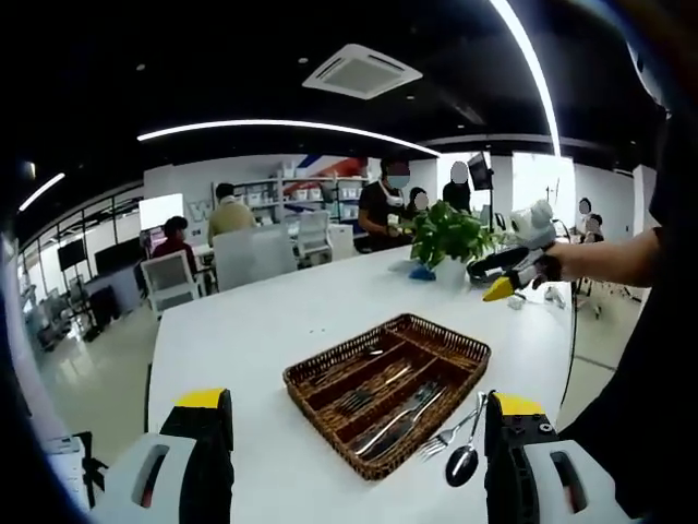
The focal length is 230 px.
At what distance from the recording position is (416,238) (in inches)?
34.97

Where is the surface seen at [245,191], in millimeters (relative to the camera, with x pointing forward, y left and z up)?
(3888, 2292, 1796)

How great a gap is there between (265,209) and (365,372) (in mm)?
4578

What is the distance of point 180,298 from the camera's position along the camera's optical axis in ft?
4.75

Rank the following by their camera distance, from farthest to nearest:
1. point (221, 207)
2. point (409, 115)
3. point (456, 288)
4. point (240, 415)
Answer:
1. point (409, 115)
2. point (221, 207)
3. point (456, 288)
4. point (240, 415)

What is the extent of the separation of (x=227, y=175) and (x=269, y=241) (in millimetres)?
3831

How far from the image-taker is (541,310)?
0.63m

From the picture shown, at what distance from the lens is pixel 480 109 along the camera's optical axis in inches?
103.14

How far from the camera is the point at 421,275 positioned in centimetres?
97.2

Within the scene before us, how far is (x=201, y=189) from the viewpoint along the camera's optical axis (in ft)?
11.32

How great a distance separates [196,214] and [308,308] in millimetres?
4362

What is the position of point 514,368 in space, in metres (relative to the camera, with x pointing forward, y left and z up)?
(0.405, -0.340, -0.192)

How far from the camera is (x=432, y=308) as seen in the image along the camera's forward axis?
2.341ft

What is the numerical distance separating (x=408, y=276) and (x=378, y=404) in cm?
73.6

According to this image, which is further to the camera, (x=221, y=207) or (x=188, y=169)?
(x=188, y=169)

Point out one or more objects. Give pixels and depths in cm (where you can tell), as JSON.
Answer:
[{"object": "white table", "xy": [273, 328], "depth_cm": 63.0}, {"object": "potted plant", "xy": [447, 235], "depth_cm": 77.8}, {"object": "wicker tray", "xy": [436, 347]}]

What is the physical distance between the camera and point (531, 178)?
366.9cm

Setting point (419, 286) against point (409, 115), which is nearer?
point (419, 286)
